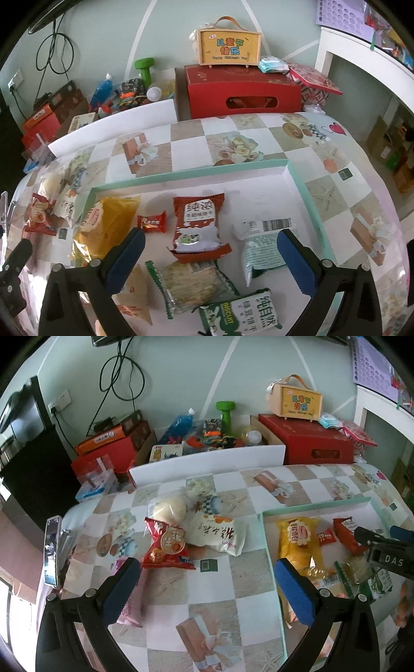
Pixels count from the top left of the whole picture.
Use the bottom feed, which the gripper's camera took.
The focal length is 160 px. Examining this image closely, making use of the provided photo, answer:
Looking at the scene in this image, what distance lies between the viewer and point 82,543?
25.4cm

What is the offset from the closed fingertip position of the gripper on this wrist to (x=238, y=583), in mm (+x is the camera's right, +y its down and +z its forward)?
(43, 59, 66)

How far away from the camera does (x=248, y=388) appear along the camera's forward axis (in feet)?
1.52

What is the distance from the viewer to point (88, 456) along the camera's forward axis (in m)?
0.43

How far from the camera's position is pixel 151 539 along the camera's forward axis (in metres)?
0.26

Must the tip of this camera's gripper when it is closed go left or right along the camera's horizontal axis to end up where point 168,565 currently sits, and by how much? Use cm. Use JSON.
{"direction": "left", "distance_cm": 5.0}

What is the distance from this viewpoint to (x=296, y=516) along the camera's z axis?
0.779 ft

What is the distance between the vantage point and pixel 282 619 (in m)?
0.13

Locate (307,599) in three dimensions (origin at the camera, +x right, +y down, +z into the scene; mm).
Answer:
(51, 43, 60)

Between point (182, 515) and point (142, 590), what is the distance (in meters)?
0.13

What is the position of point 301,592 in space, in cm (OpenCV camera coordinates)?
(5.1, 4.2, 6.6)

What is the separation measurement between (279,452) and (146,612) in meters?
0.44

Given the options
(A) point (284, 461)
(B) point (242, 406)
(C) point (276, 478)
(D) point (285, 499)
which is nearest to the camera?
(D) point (285, 499)

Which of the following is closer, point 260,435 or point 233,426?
point 260,435

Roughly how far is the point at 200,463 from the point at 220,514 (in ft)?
0.52

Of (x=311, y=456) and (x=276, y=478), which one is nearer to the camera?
(x=276, y=478)

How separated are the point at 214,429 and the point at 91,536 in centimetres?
50.9

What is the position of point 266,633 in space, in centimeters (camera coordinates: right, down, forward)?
(7.4, 14.7, 14.5)

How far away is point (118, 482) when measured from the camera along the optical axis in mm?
501

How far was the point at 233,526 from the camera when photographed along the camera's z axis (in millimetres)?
236

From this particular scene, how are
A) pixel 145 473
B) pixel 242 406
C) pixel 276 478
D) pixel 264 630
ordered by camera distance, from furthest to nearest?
1. pixel 242 406
2. pixel 145 473
3. pixel 276 478
4. pixel 264 630

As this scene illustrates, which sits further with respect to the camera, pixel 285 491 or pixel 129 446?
pixel 129 446

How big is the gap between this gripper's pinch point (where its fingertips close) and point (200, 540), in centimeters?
10.4

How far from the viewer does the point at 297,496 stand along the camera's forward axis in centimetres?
28.0

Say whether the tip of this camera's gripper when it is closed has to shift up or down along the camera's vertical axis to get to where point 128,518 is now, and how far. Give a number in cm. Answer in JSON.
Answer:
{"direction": "up", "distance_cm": 2.5}

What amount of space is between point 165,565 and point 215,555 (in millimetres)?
76

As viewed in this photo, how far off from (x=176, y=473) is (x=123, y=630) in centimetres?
35.5
